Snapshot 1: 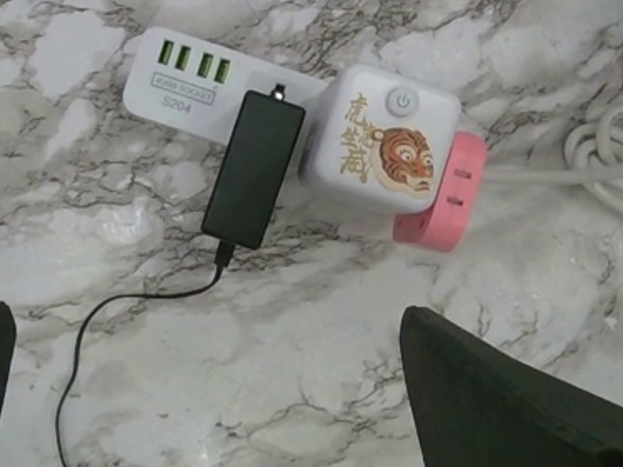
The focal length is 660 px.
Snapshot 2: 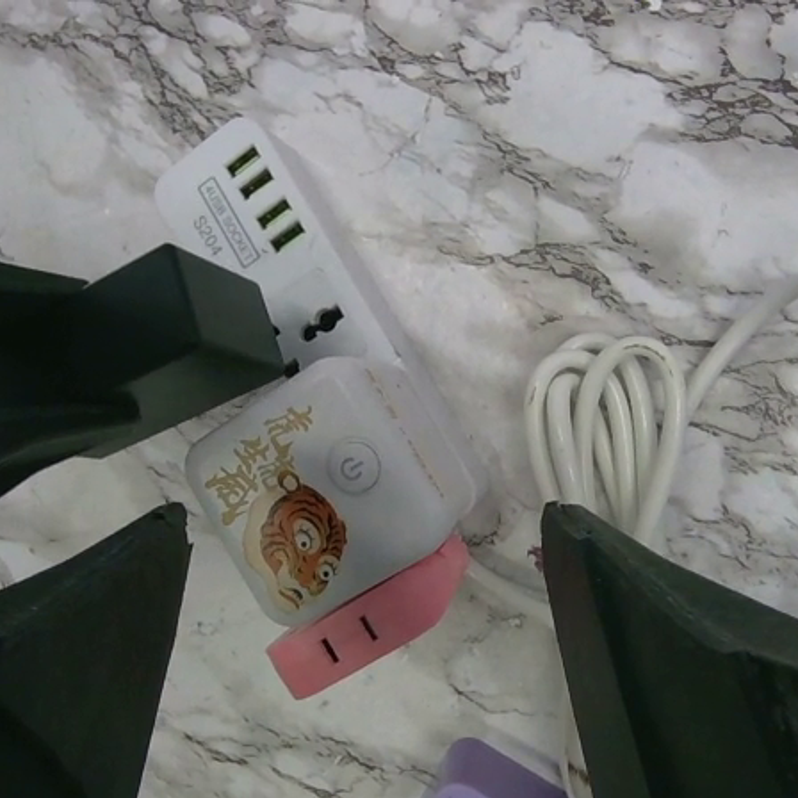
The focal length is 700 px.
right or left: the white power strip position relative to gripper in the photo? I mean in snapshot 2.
left
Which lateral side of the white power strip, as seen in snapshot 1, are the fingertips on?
right
